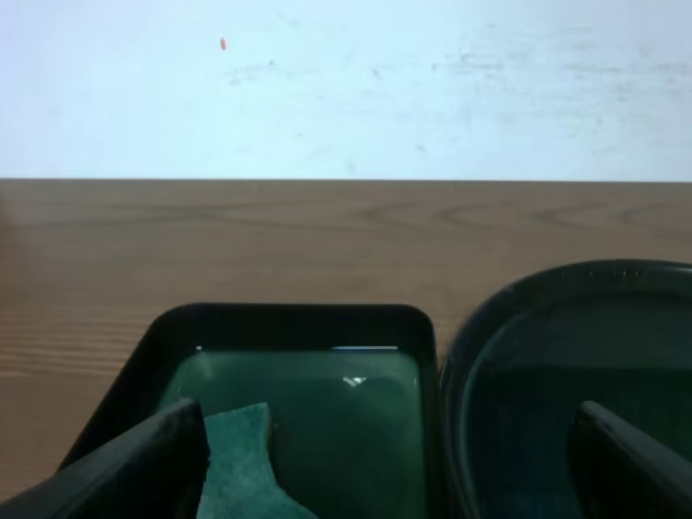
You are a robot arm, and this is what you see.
**Question:** camera to pixel (356, 134) distance pls
**Answer:** 56.7 cm

**Question:** What's the distance to pixel (552, 283) from the camera position?
**Answer:** 37.5 cm

**Question:** Find the distance between pixel (342, 411) and the camera.
**Answer:** 29.5 cm

**Question:** Please determine how far apart pixel (609, 460) and pixel (356, 134) are.
**Answer:** 52.6 cm

**Question:** Can you see whether pixel (450, 369) or pixel (609, 460) is farther from the camera?
**Answer:** pixel (450, 369)

**Question:** What's the camera depth reading for pixel (5, 113)?
**Answer:** 58.7 cm

**Question:** i need the depth for pixel (440, 208)
**Answer:** 53.3 cm

**Question:** How much is the distance from pixel (5, 113) to pixel (440, 208)?
**Answer:** 52.6 cm

